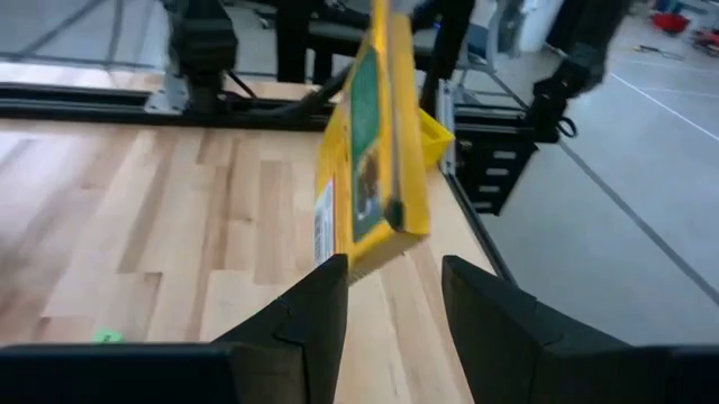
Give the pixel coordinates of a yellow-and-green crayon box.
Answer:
[371, 146]

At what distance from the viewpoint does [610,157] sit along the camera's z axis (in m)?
2.53

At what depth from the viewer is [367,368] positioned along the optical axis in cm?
31.8

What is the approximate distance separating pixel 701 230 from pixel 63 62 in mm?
4060

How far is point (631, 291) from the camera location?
1.60 m

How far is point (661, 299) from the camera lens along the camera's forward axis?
62.59 inches

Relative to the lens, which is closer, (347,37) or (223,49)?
(223,49)

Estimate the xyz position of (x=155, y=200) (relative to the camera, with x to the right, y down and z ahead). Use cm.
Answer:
(-24.8, -0.6, 43.4)

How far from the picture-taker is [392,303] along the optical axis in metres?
0.37

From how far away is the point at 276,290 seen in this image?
0.37 metres

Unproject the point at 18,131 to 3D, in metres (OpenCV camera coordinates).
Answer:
(-0.466, -0.100, 0.487)

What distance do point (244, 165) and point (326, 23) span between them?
507 millimetres

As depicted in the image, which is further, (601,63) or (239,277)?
(601,63)

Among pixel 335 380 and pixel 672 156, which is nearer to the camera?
pixel 335 380

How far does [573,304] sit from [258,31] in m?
3.06

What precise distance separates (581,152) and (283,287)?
2.72 meters

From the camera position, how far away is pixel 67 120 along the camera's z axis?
0.52m

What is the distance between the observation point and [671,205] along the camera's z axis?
2174mm
